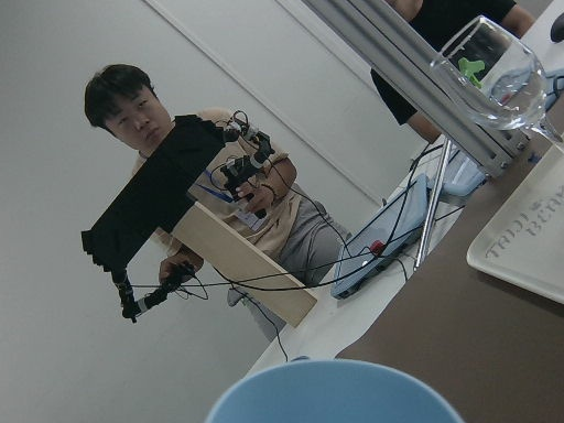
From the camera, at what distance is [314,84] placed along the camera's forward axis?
255.5cm

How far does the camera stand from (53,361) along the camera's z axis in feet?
8.061

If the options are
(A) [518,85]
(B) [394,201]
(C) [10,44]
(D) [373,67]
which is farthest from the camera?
(C) [10,44]

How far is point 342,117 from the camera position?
2585 millimetres

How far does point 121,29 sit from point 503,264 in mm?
2307

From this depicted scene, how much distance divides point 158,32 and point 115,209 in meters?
1.485

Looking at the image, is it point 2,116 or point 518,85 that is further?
point 2,116

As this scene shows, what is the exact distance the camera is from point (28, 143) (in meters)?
2.383

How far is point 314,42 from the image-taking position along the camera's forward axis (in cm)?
254.5

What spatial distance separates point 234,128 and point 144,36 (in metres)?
1.384

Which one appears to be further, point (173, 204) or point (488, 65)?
point (173, 204)

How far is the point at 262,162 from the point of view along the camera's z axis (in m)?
1.385

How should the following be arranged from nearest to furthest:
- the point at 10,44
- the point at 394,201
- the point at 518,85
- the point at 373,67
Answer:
the point at 518,85, the point at 373,67, the point at 394,201, the point at 10,44

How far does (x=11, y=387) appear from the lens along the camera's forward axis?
95.80 inches

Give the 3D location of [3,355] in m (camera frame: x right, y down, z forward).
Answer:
(-1.311, 0.678, 2.419)

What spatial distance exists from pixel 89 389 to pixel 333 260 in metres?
1.616

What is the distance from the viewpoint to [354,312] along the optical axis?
104.4 centimetres

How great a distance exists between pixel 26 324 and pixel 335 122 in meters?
1.776

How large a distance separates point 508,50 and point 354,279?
0.720 meters

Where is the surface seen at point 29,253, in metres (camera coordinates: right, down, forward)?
(-1.182, 0.199, 2.414)

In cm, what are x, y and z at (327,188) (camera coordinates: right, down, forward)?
(23.2, -11.4, 259.3)

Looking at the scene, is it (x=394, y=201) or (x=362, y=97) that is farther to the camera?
(x=362, y=97)

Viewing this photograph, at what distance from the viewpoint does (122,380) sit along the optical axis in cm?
251.2
